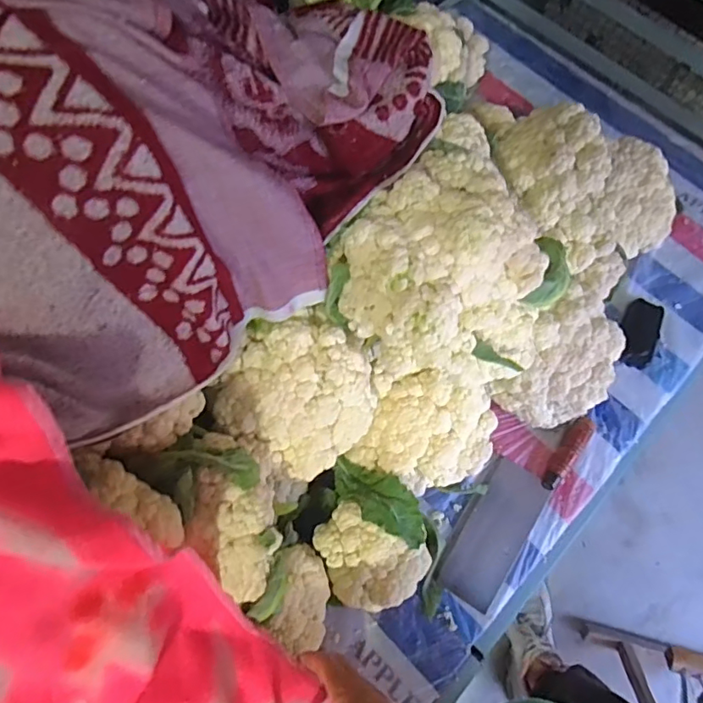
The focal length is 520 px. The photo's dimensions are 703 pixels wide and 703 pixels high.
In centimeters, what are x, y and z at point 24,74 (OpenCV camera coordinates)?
(-18.8, -16.0, 30.1)

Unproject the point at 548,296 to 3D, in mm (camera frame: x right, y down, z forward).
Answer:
(219, -62, 580)

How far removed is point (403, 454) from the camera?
62.0cm

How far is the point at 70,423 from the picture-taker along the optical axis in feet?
1.21

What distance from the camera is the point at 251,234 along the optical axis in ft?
1.48

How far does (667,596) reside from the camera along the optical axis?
104.8 centimetres

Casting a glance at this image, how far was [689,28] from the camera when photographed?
1.19 metres

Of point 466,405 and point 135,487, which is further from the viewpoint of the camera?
point 466,405

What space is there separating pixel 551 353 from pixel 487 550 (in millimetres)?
266

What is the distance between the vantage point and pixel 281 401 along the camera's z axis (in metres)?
0.54

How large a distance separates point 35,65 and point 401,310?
322 millimetres

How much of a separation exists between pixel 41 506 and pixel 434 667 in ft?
1.67

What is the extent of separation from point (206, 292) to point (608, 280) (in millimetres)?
553

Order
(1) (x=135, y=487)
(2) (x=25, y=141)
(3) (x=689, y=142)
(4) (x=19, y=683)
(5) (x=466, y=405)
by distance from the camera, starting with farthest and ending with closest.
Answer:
(3) (x=689, y=142), (5) (x=466, y=405), (1) (x=135, y=487), (4) (x=19, y=683), (2) (x=25, y=141)

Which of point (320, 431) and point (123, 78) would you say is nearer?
point (123, 78)

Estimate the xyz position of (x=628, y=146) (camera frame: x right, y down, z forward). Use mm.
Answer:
(406, -300, 765)

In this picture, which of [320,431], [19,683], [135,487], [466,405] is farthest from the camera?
[466,405]

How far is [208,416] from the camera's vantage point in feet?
1.86

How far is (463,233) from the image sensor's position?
478mm

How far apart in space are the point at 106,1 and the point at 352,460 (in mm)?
492

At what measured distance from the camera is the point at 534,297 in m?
0.58

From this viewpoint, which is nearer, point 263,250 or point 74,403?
point 74,403

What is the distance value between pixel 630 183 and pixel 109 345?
0.71 meters
